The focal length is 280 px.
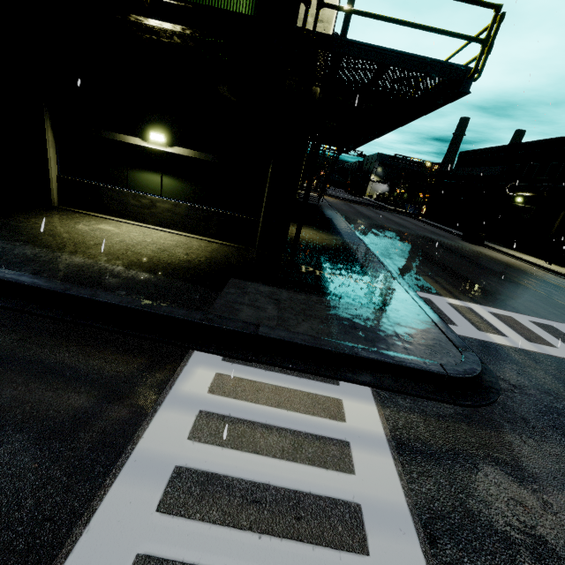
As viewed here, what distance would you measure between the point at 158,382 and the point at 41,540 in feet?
5.67

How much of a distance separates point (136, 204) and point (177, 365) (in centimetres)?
761

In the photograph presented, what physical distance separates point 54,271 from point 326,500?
6.93 m

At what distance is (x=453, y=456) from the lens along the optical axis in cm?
360

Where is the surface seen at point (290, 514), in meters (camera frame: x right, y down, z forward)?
(0.08, 2.14, 2.61)

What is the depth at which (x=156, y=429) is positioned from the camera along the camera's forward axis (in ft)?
10.2

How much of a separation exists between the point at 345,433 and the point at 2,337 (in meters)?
4.80

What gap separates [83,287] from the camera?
496 cm

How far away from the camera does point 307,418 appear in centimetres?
367

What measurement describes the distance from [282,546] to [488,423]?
3.71 m

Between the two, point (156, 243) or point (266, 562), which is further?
point (156, 243)

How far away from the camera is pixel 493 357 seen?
252 inches

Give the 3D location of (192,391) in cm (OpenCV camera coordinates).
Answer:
(-117, 143, 370)

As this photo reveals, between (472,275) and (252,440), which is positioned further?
(472,275)

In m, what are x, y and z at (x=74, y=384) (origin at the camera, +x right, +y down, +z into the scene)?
(-2.52, 1.23, 3.42)

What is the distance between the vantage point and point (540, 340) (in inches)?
313

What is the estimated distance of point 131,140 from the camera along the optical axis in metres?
8.92

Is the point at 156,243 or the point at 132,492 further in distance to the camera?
the point at 156,243

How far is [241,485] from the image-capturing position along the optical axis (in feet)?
9.04

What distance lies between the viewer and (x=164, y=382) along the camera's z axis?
373 cm

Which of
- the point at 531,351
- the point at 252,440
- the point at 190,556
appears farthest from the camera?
the point at 531,351

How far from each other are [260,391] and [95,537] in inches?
84.5

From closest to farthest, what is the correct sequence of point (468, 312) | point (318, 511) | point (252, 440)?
1. point (318, 511)
2. point (252, 440)
3. point (468, 312)
